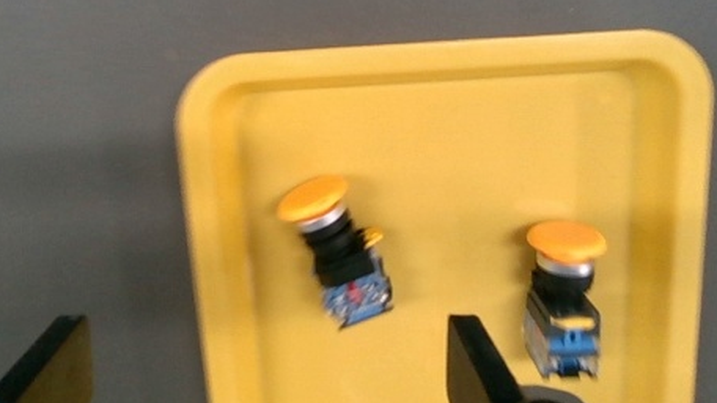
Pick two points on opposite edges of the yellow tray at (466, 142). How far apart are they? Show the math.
Real size ~ 26.7 cm
Opposite edges: (195, 283), (702, 252)
Size in the image = sqrt((702 - 195)**2 + (283 - 252)**2) = 508 px
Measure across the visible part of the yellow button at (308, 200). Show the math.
Real size ~ 4.1 cm
Opposite edges: (278, 216), (347, 182)
Size in the image = sqrt((347 - 278)**2 + (216 - 182)**2) = 77 px
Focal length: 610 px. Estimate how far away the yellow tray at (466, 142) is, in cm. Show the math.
Distance = focal length * real size / size in the image = 610 * 26.7 / 508 = 32.1 cm
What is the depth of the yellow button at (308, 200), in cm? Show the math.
Distance = focal length * real size / size in the image = 610 * 4.1 / 77 = 32.5 cm
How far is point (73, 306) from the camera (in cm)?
37.2
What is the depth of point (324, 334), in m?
0.363
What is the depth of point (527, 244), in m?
0.345
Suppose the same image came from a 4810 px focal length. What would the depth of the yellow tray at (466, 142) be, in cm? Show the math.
Distance = focal length * real size / size in the image = 4810 * 26.7 / 508 = 252.8 cm
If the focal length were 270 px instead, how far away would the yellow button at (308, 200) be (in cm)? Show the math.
Distance = focal length * real size / size in the image = 270 * 4.1 / 77 = 14.4 cm
